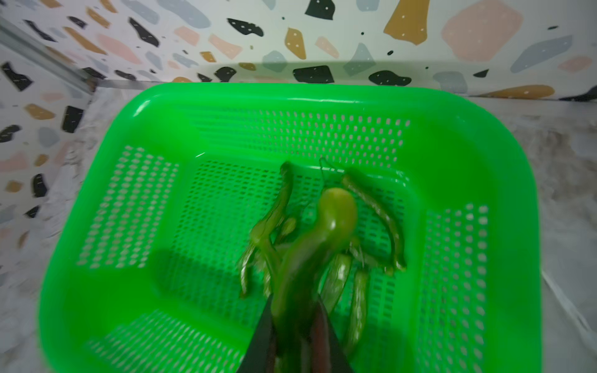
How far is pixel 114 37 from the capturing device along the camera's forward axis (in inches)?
12.80

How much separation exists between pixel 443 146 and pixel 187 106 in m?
0.248

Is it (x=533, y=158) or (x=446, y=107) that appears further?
(x=533, y=158)

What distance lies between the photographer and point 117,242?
9.57 inches

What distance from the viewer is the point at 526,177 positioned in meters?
0.123

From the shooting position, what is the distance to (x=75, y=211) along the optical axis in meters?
0.217

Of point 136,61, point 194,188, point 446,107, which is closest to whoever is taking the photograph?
point 446,107

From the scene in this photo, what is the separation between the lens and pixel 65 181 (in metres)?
0.392

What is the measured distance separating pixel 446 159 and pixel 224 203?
0.242 m

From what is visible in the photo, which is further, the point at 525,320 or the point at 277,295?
the point at 525,320

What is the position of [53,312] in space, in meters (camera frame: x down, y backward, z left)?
(0.112, -0.196, 0.226)

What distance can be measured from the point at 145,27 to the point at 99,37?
0.117m

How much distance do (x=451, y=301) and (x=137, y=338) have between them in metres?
0.284

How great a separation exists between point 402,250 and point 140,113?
1.021 ft

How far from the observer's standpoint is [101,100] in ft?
1.384

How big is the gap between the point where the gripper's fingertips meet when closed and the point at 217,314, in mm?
194

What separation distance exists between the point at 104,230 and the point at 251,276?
0.169 meters

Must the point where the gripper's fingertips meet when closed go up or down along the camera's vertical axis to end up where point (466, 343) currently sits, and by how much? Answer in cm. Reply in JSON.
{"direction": "down", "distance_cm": 4.3}

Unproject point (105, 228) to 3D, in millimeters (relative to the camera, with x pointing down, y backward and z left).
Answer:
(45, -233, 210)

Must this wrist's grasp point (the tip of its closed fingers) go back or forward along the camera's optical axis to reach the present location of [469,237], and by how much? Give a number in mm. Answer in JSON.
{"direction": "forward", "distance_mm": 51}

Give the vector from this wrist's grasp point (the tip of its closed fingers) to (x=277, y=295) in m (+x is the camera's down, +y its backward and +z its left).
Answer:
(-0.015, 0.023, 0.007)

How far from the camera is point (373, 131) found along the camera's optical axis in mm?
183

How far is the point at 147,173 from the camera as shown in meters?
0.263

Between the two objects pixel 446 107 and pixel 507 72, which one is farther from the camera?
pixel 507 72

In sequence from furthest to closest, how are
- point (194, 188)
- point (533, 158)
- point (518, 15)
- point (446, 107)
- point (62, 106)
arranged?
point (62, 106) > point (194, 188) > point (533, 158) > point (518, 15) > point (446, 107)

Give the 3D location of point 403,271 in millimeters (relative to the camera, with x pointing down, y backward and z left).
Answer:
(77, -200, -104)

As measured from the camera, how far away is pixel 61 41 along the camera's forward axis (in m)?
0.372
